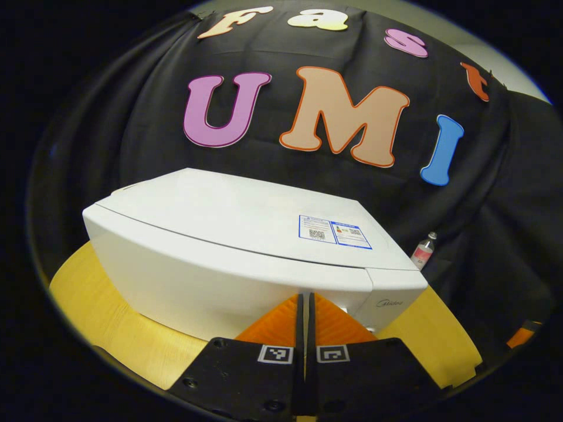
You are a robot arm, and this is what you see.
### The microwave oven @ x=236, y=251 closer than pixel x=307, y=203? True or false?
true

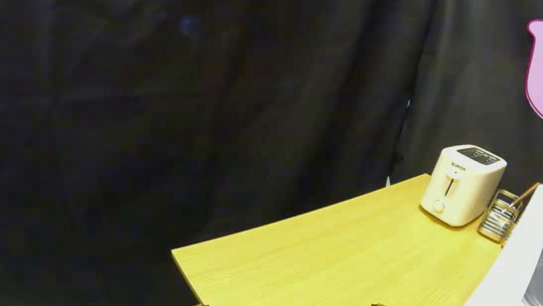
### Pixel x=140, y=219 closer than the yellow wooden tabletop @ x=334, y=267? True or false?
false

